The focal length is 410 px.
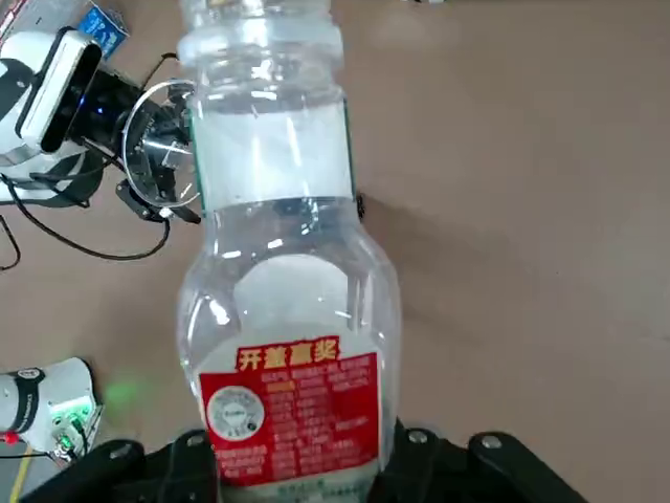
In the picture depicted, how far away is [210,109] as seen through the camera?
0.334 ft

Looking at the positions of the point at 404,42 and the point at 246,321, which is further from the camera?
the point at 404,42

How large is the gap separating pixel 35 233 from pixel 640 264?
4.402 ft

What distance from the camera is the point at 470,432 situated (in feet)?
1.860

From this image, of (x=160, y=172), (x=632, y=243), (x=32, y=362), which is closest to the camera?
(x=160, y=172)

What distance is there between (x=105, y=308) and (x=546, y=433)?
3.015 ft

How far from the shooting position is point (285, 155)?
0.103 m

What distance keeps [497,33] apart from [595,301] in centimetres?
41.0

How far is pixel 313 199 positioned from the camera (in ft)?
0.348

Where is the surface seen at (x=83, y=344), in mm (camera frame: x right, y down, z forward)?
(-607, 218, 964)

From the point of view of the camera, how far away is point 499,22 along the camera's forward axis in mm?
600

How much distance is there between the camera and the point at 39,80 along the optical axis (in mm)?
339

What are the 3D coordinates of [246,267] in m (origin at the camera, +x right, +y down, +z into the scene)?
(-0.022, 0.004, 0.102)

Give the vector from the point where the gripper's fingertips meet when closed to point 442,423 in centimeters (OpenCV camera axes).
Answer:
(16.2, 19.3, 42.9)

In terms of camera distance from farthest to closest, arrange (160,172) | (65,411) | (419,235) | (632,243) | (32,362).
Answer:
(32,362)
(65,411)
(419,235)
(632,243)
(160,172)

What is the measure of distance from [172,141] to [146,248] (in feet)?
1.951

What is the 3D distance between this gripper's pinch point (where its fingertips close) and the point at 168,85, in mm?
329

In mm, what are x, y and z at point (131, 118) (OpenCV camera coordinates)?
(-187, -123, 367)

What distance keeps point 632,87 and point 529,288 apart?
0.289 meters

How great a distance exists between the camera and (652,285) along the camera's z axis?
19.35 inches

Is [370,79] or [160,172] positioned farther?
[370,79]

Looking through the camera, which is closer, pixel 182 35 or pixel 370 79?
pixel 370 79

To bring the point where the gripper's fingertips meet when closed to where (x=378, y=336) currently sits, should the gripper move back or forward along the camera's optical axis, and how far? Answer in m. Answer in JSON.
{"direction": "back", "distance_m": 0.057}

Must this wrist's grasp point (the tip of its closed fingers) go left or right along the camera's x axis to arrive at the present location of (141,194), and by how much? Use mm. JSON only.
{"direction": "left", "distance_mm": 170}

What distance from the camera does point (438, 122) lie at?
0.629 metres

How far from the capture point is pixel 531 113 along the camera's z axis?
0.570 metres

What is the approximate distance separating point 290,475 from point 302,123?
8.5cm
